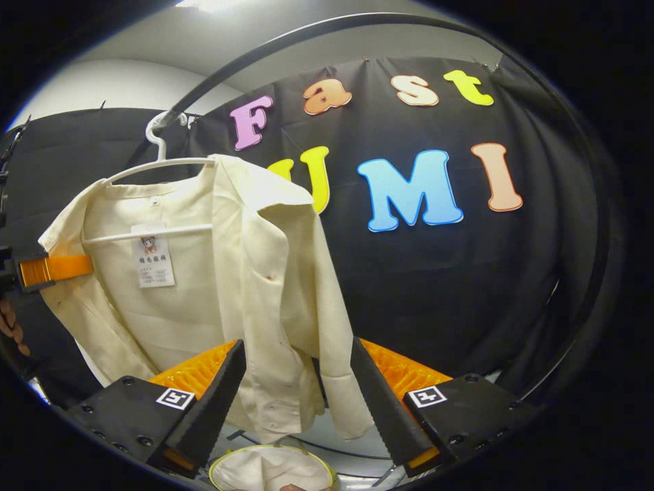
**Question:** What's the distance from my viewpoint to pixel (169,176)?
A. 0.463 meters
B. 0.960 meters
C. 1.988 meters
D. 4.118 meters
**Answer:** B

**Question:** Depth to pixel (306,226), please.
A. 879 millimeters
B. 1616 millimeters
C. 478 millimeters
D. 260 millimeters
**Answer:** D

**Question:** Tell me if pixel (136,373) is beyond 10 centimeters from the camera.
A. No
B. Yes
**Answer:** B

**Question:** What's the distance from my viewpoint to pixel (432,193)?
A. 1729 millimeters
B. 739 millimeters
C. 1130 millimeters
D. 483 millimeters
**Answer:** B

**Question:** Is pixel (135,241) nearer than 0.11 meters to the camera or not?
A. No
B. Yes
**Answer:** A

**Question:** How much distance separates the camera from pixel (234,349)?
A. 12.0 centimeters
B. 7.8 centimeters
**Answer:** A

